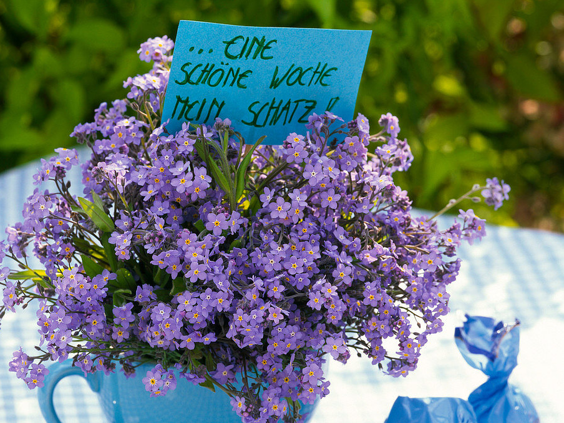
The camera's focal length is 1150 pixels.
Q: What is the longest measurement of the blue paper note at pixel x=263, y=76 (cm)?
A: 8.0
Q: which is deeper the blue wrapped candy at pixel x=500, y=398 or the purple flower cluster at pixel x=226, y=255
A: blue wrapped candy
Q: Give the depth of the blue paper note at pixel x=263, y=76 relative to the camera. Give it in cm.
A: 47.5
